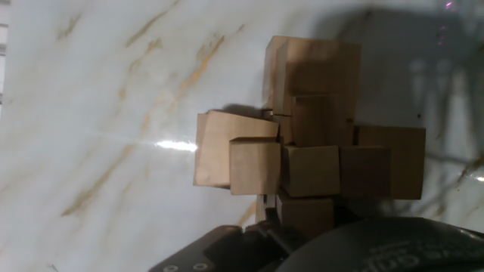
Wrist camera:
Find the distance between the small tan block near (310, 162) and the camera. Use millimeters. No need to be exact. Around 200 mm.
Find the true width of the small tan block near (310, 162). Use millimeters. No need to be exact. Around 33 mm across.
